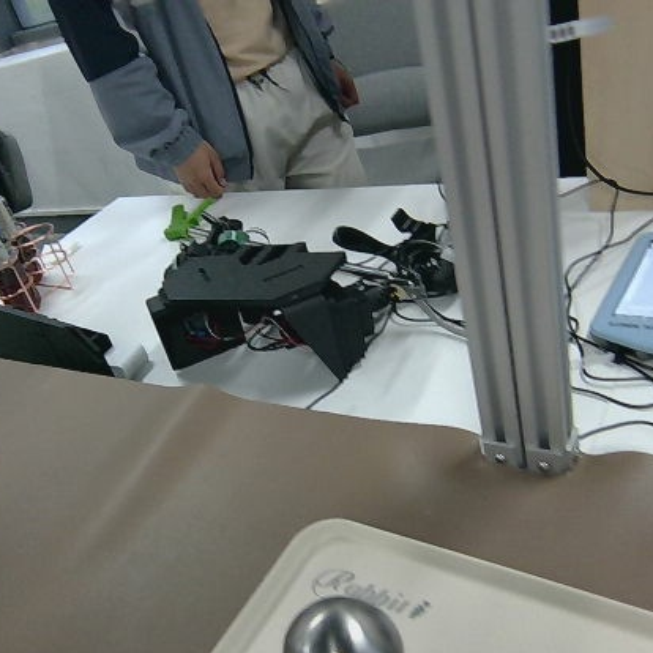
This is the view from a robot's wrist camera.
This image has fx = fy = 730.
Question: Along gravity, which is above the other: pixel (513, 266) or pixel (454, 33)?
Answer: It's pixel (454, 33).

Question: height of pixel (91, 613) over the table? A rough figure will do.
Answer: It's 0.00 m up.

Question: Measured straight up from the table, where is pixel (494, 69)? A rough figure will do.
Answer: Its height is 0.31 m.

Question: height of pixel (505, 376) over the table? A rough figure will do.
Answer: It's 0.09 m up.

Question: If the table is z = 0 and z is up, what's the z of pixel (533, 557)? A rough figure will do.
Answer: It's 0.00 m up.

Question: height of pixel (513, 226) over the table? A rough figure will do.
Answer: It's 0.21 m up.

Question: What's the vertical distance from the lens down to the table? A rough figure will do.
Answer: It's 0.43 m up.

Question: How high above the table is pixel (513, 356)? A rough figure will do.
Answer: It's 0.11 m up.

